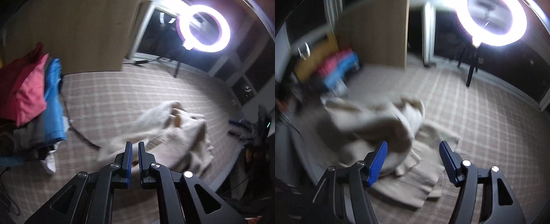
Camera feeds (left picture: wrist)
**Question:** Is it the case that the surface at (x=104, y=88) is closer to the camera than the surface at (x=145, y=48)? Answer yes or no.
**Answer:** yes

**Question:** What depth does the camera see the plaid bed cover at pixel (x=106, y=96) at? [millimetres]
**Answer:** 336 mm.

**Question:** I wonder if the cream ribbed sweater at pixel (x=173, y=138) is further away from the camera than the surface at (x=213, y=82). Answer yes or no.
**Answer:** no

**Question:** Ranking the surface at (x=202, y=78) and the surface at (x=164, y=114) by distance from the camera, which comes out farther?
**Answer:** The surface at (x=202, y=78) is deeper.

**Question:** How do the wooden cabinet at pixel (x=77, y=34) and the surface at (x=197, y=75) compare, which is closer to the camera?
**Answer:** The wooden cabinet at pixel (x=77, y=34), it seems.

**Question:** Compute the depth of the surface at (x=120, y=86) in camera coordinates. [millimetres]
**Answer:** Looks like 377 mm.

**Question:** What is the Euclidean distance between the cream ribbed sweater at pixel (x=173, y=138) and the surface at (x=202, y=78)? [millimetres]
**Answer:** They're about 784 mm apart.

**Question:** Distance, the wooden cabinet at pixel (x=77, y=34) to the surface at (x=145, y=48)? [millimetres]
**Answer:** Somewhere around 370 mm.

